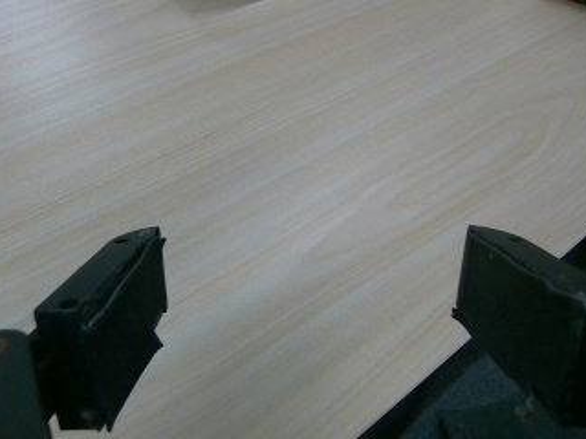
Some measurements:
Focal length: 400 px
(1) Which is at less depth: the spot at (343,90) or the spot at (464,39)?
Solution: spot at (343,90)
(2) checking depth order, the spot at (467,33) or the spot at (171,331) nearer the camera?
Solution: spot at (171,331)
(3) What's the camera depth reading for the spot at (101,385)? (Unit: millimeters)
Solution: 66
